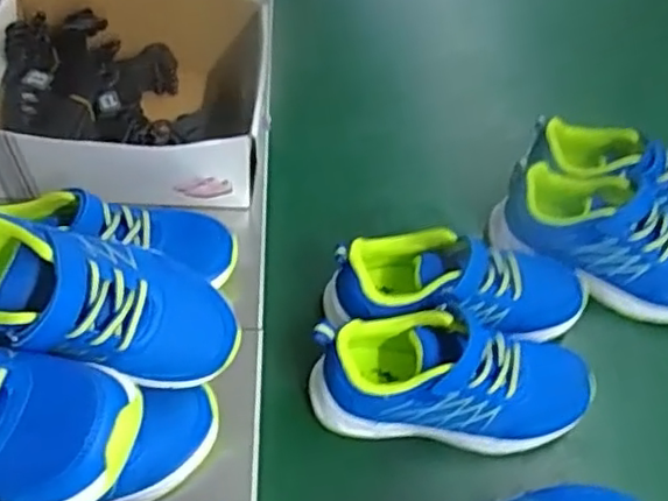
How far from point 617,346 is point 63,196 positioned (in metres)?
0.47

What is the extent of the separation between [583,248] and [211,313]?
0.32 m

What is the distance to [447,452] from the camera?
547 millimetres

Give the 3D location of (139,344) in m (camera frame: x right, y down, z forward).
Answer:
(-0.115, 0.056, 0.432)

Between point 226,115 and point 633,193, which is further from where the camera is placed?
point 226,115

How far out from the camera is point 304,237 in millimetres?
688

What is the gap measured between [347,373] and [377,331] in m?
0.05

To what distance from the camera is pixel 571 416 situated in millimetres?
536

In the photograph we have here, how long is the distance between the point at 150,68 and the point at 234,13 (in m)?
0.09

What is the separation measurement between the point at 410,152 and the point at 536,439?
319 millimetres

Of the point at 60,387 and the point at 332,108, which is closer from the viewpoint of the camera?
the point at 60,387

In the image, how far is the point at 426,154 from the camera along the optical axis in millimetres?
739

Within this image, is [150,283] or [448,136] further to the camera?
[448,136]

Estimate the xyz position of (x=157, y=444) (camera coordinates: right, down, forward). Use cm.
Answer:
(-11.3, 12.5, 46.9)

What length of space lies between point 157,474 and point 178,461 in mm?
15

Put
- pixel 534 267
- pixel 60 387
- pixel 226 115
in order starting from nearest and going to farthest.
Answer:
pixel 60 387
pixel 534 267
pixel 226 115

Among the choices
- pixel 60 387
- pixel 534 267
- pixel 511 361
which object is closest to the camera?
pixel 60 387

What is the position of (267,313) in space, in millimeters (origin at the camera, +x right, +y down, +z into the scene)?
(-59, 56, 645)

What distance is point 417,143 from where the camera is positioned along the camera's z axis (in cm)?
74.5

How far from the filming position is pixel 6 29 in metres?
0.62

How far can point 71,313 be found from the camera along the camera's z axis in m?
0.40

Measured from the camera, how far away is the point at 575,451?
56.5 cm

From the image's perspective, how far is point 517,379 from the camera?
52.7 centimetres
